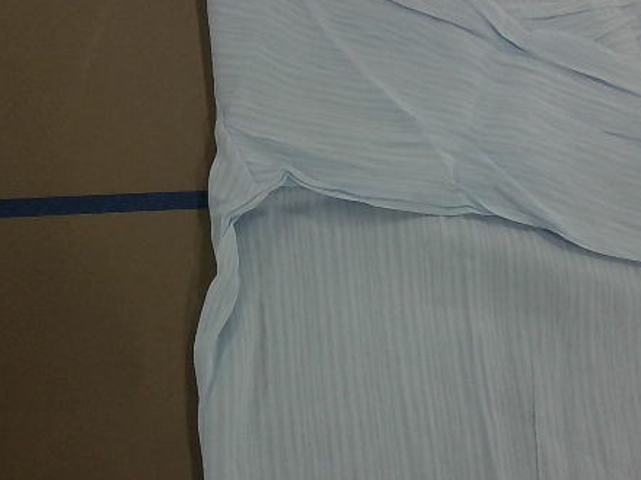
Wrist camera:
Depth estimate for the point at <264, 226>, please.
13.9 inches
What's the camera's distance to the point at <206, 15>?
15.2 inches
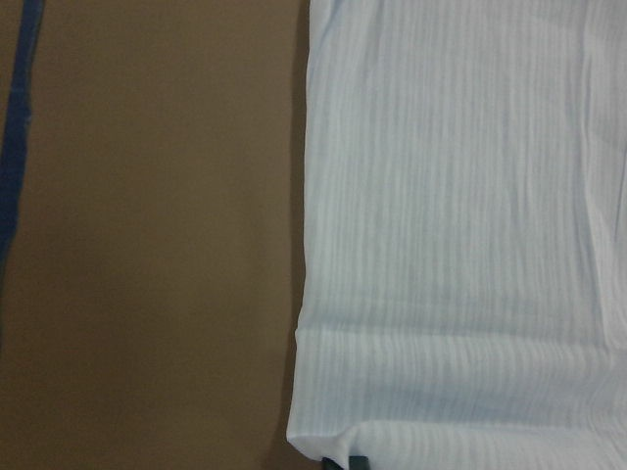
Depth estimate for the point at <604, 159>, please.
9.0 inches
What's the camera's distance to the point at <245, 88>?
8.0 inches
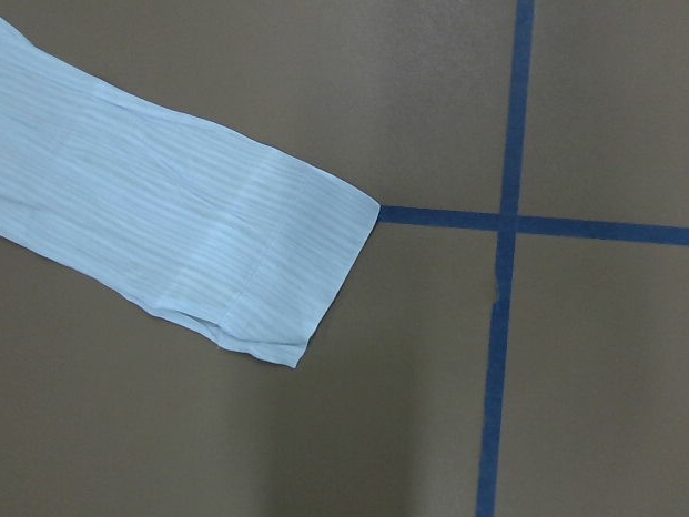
Depth estimate for the point at <324, 166>, please.
12.1 inches
What's the camera's distance to the point at <194, 381>?
12.2 inches
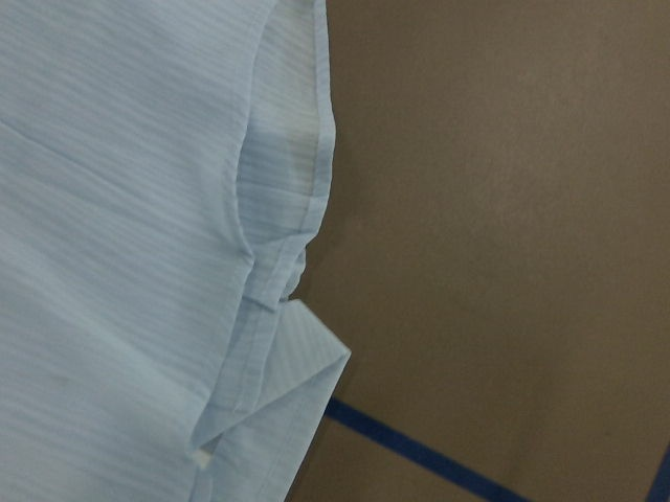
Depth estimate for the point at <505, 172>, please.
9.8 inches
What's the camera's distance to the point at <267, 174>?
9.5 inches
